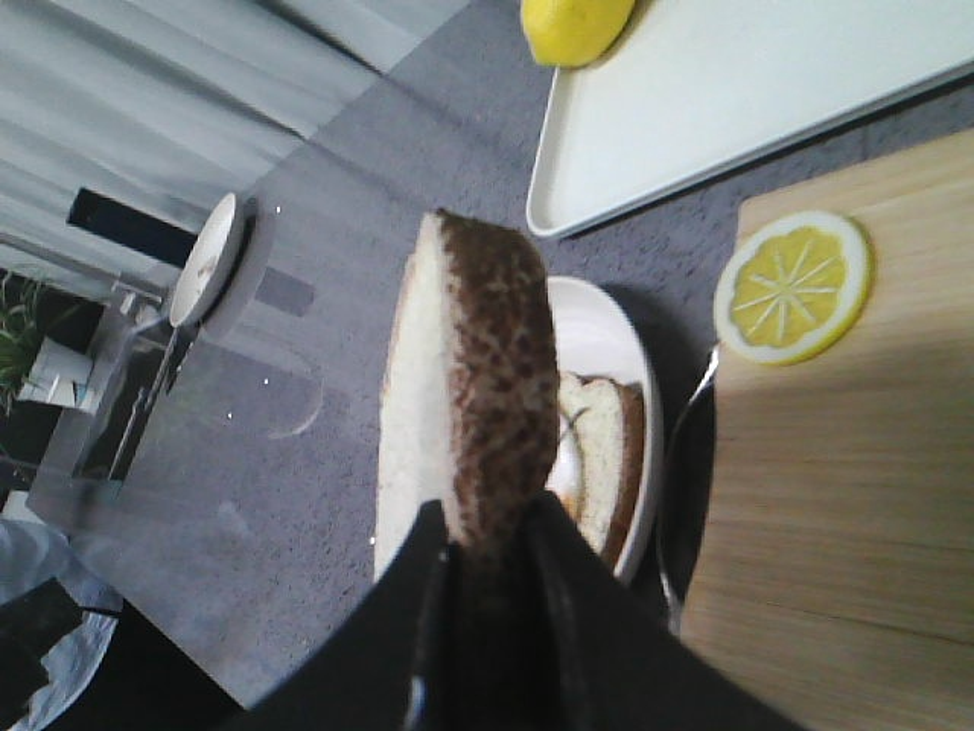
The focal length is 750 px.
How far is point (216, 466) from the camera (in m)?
0.78
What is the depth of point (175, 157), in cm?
115.4
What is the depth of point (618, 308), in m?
0.31
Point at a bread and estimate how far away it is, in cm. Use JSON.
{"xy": [467, 419], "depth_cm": 10.2}
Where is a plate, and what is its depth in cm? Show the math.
Position in the image: (218, 232)
Edge pixels: (181, 324), (238, 202)
Size in pixels = √((238 − 181)² + (324 − 202)²) = 135 px
True size ≈ 19.5 cm
Depth = focal length × true size / size in pixels = 750 × 19.5 / 135 = 108.3 cm
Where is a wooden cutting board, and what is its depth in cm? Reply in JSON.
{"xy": [830, 600], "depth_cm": 21.6}
